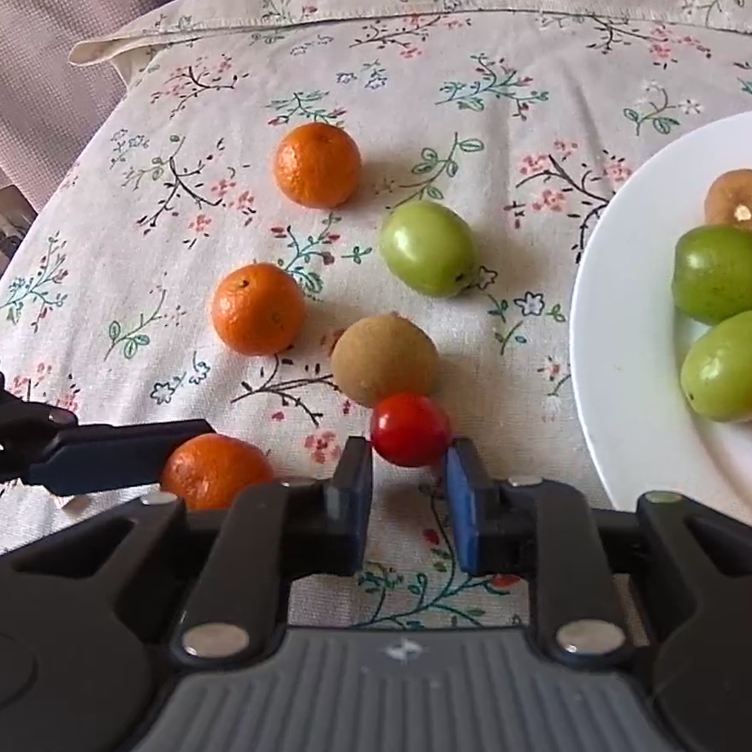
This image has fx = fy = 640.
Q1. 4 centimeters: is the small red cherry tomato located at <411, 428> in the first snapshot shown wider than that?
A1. Nope.

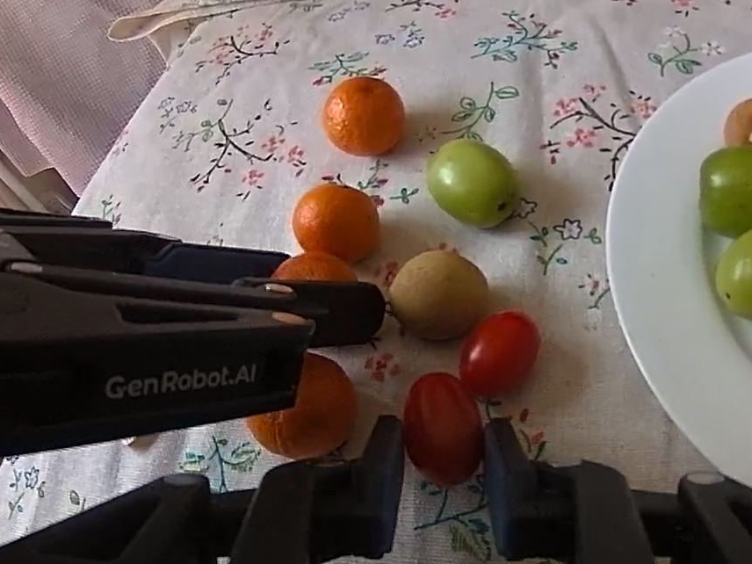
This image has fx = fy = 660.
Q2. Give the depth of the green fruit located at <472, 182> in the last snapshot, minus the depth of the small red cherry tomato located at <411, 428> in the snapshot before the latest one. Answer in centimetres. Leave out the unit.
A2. 7.3

